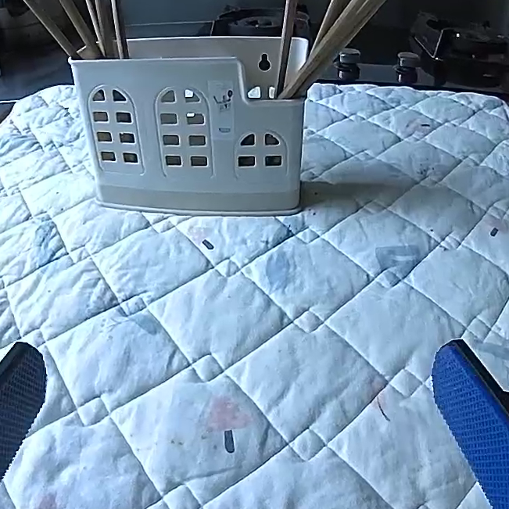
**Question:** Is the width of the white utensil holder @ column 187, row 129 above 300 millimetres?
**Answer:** No

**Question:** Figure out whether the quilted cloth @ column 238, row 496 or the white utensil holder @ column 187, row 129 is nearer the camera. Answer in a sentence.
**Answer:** Of the quilted cloth @ column 238, row 496 and the white utensil holder @ column 187, row 129, the one nearer the lens is the quilted cloth.

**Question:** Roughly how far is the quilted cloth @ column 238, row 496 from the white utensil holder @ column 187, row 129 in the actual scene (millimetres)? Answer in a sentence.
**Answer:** Taking depth into account, the quilted cloth @ column 238, row 496 and the white utensil holder @ column 187, row 129 are 272 millimetres apart.

